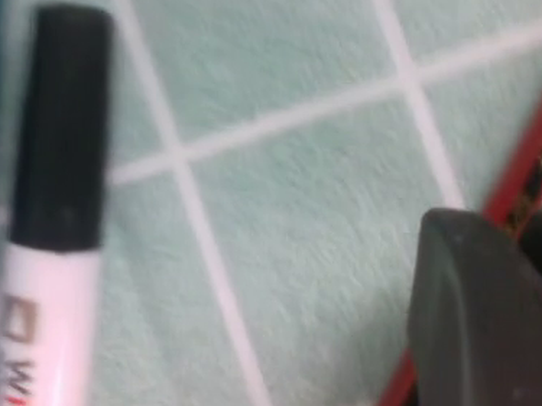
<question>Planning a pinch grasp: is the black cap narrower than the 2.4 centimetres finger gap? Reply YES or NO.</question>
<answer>YES.</answer>
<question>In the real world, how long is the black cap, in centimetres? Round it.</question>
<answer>~4 centimetres.</answer>
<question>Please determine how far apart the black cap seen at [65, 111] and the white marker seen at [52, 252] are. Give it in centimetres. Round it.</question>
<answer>~2 centimetres.</answer>
